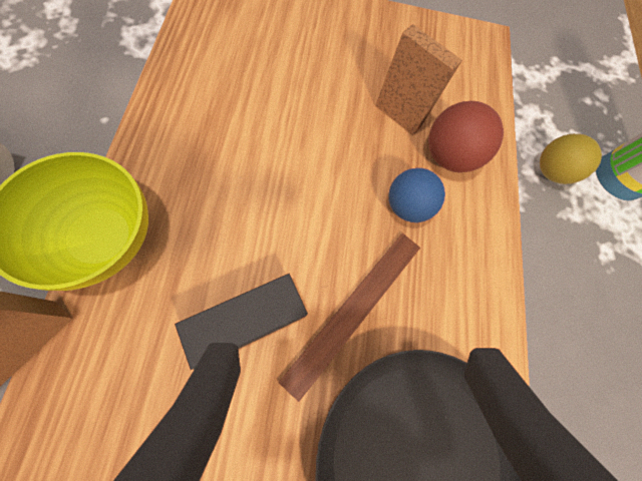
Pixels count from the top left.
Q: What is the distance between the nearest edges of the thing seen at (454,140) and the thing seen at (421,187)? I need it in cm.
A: 1.8 cm
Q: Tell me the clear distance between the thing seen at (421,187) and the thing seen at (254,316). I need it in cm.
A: 9.6 cm
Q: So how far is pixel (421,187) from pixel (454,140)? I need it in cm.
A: 5.0 cm
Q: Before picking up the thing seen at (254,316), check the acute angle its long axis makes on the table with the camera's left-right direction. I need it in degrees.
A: 26 deg
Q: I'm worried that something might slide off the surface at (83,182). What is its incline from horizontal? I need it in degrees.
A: 53 deg
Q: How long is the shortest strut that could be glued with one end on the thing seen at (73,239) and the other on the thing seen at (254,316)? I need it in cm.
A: 5.0 cm
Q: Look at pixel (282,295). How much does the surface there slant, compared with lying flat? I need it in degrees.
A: 0 deg
